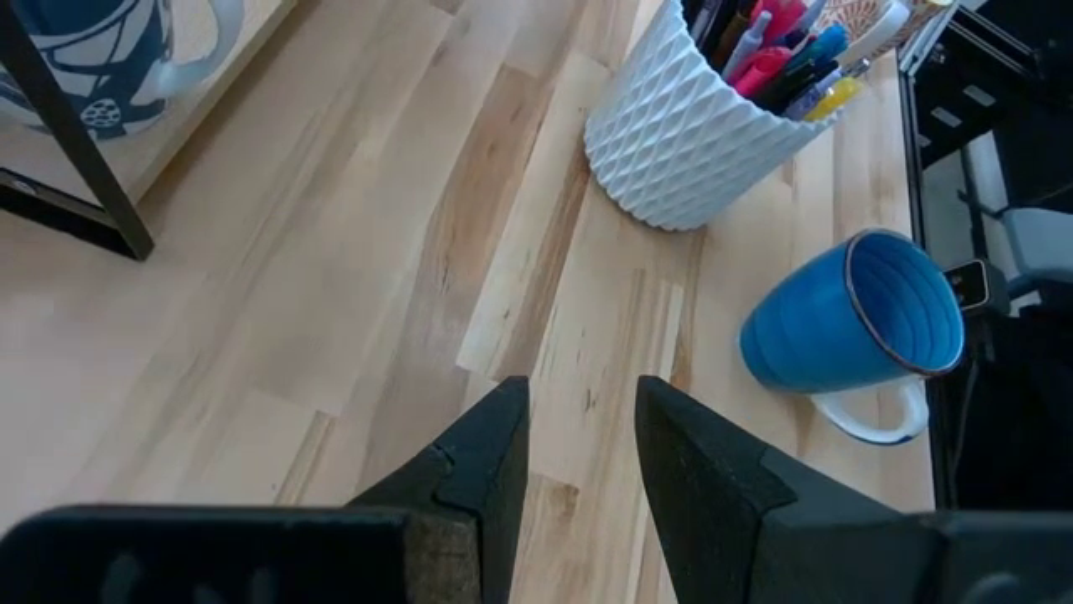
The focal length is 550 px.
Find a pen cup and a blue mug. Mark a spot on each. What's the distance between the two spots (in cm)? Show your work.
Pen cup: at (683, 143), depth ≈ 31.2 cm
Blue mug: at (855, 328), depth ≈ 28.2 cm
Difference across the image ≈ 13.4 cm
Depth difference = 31.2 - 28.2 = 3.0 cm
Distance = √(difference across the image² + depth difference²) = √(13.4² + 3.0²) = 13.7 cm
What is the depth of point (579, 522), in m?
0.29
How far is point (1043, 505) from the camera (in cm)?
42.7
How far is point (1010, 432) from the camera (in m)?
0.42
